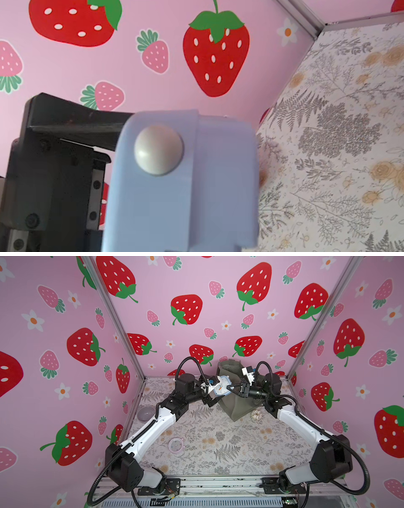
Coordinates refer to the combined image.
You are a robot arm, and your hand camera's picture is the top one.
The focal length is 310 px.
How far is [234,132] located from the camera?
0.269ft

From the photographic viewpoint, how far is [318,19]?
79.2cm

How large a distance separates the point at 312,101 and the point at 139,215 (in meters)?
0.626

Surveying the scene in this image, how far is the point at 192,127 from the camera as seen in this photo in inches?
3.13

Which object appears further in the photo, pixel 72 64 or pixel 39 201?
pixel 72 64

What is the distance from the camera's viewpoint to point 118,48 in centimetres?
68.0

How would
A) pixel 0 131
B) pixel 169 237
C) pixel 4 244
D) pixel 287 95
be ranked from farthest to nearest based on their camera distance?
pixel 287 95, pixel 0 131, pixel 4 244, pixel 169 237

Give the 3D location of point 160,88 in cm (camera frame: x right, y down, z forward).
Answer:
(-10.2, -8.0, 72.5)

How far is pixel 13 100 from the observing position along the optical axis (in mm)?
624

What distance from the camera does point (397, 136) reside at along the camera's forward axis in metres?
0.461

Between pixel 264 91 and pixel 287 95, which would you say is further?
pixel 264 91

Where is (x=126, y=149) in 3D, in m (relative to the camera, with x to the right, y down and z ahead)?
(-0.020, 0.006, 0.077)

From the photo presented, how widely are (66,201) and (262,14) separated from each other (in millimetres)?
726

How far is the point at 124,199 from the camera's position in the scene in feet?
0.243

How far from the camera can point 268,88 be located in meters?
0.816

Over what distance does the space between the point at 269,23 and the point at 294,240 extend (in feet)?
1.642

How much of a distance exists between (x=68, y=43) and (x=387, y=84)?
0.600 meters
